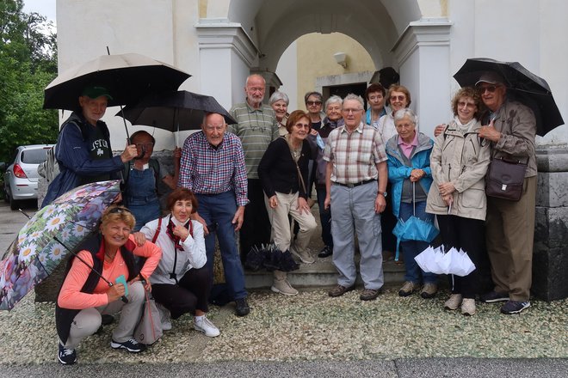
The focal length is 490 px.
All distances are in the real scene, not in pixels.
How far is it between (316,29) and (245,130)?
5301mm

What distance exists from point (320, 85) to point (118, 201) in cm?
1113

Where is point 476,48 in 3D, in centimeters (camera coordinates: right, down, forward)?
(184, -135, 473)

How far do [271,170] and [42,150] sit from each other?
32.1 feet

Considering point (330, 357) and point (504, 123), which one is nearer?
point (330, 357)

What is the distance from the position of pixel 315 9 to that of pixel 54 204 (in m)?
6.71

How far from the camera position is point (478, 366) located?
10.2ft

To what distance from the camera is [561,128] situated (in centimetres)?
464

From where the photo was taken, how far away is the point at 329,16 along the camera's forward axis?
29.0 feet

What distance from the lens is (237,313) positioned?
13.5ft

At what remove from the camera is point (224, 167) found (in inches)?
161

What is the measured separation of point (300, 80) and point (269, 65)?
523cm

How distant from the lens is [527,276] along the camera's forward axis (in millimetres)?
4000

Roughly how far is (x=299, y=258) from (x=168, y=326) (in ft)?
5.19

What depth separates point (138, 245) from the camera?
350 centimetres

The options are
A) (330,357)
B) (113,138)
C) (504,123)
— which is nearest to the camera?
(330,357)

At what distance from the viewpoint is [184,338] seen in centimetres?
367

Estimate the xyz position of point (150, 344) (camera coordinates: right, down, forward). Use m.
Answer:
(-0.95, 1.10, 3.49)

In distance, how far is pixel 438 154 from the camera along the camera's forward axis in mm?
4094

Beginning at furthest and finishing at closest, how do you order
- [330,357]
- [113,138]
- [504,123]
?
[113,138]
[504,123]
[330,357]

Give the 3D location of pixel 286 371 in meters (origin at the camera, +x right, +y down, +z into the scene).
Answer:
(0.01, 1.16, 3.12)

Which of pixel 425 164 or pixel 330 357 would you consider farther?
pixel 425 164

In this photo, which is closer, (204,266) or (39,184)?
(204,266)
